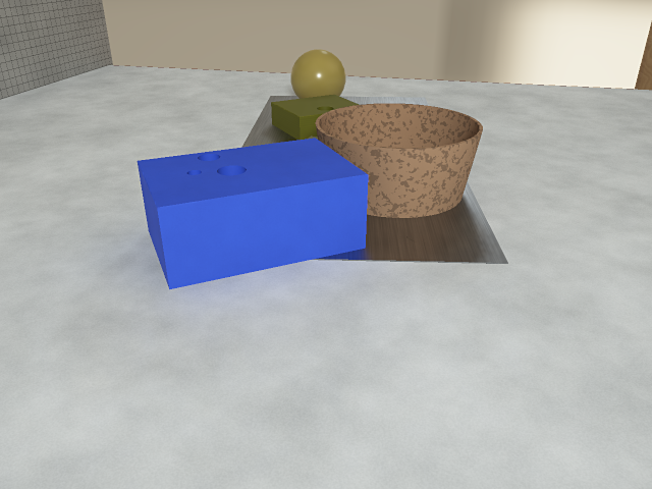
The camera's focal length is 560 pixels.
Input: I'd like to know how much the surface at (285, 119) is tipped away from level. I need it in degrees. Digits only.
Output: 90
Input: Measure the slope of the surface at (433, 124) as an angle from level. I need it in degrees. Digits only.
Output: 81
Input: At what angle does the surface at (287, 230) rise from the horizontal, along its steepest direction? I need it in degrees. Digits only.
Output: 90
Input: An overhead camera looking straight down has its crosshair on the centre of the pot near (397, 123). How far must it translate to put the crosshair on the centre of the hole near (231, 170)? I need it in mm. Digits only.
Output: 147
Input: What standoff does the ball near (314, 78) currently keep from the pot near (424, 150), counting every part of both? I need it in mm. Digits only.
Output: 186
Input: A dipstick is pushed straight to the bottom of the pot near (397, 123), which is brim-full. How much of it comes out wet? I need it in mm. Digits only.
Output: 51
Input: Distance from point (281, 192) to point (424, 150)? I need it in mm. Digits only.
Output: 109
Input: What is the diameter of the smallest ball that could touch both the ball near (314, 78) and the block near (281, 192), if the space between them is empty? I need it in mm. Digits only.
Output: 266
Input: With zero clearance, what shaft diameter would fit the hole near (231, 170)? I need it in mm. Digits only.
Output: 18
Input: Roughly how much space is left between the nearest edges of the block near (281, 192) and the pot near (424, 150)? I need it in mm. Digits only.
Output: 5
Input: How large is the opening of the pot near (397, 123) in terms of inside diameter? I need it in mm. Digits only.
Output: 120
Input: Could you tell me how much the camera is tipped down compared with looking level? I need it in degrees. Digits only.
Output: 28
